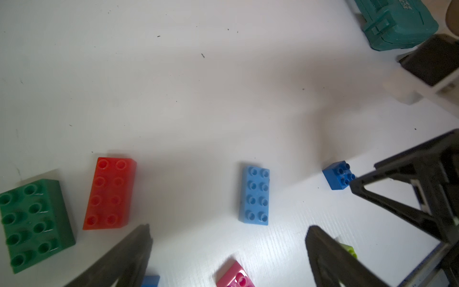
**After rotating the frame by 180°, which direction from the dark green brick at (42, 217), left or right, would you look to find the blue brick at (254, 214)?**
left

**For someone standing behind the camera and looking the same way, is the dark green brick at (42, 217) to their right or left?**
left

